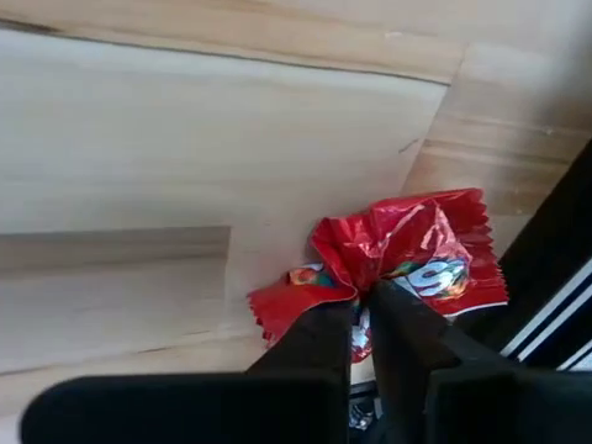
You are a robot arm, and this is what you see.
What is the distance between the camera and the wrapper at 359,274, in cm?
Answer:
Around 10.0 centimetres.
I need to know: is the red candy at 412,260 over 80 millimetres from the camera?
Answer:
Yes.
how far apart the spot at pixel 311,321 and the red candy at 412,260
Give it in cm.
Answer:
Around 3.8 centimetres.
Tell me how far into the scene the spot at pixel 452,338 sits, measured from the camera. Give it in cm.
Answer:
Around 6.7 centimetres.
